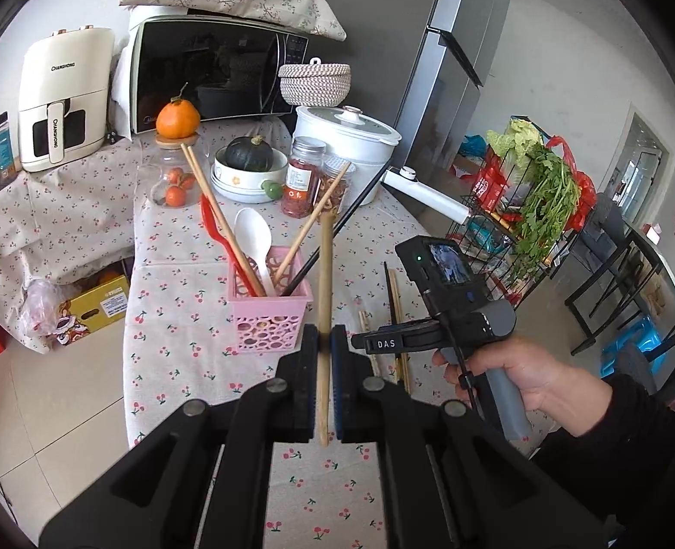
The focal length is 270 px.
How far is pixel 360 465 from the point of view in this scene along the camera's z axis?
0.715ft

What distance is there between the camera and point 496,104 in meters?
1.96

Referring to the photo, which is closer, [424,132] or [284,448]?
[284,448]

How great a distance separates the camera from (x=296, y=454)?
213 millimetres

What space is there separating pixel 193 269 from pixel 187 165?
0.22 metres

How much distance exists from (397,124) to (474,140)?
210.8cm

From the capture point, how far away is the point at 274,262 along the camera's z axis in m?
0.28

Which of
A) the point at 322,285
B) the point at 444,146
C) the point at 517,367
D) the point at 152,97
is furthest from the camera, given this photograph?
the point at 444,146

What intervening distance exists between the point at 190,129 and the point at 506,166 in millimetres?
657

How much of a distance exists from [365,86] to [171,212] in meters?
0.66

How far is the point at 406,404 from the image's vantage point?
6.8 cm

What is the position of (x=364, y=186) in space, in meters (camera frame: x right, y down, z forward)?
(0.056, -0.181, 0.526)

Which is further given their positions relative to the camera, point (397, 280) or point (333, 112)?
point (333, 112)

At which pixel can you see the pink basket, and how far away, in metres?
(271, 316), 0.243 metres

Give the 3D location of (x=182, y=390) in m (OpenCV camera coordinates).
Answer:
(-0.159, 0.123, 0.222)

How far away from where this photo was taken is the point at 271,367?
0.28 m

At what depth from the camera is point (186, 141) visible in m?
0.36

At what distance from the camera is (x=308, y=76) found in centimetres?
43.5
